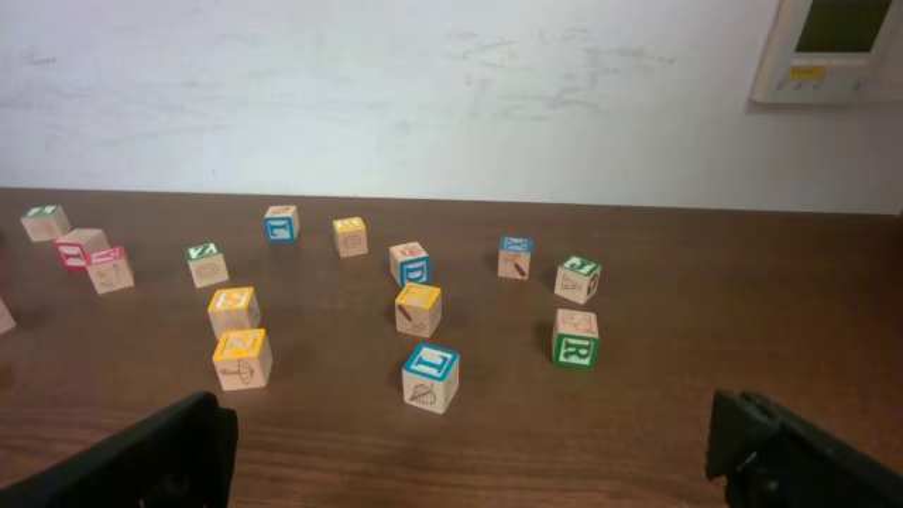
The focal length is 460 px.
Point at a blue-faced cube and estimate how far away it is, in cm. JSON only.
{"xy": [409, 258], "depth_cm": 43.3}
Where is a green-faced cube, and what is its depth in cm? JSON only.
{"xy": [574, 333], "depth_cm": 33.9}
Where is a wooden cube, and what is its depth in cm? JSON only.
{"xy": [243, 357], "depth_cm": 31.5}
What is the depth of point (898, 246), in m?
0.533
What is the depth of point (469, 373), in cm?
34.6
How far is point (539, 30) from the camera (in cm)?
54.0
